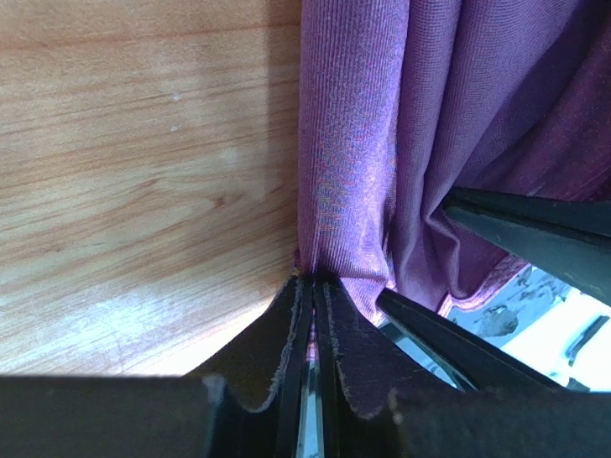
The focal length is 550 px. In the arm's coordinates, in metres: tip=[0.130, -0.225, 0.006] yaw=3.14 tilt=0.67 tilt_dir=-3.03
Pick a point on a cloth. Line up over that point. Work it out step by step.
Cloth: at (498, 13)
Spot straight below the gripper: (302, 269)
Error right in the picture ≈ 0.043 m
Error up in the picture ≈ 0.067 m
Picture right, in the arm's axes = (cos(yaw), sin(yaw)) = (cos(3.14), sin(3.14)) = (-1.000, 0.002)
Picture up, in the arm's axes = (-sin(yaw), cos(yaw)) = (-0.002, -1.000)
Move = error right · picture right + error up · picture up = 0.043 · (-1.000, 0.002) + 0.067 · (-0.002, -1.000) = (-0.043, -0.067) m
Goal = tip + move = (0.130, -0.225) + (-0.043, -0.067) = (0.087, -0.292) m
Distance to move = √((-0.043)² + (-0.067)²) = 0.080 m
Lined up to begin with (within 0.02 m)? 0.080 ≥ 0.02, so no
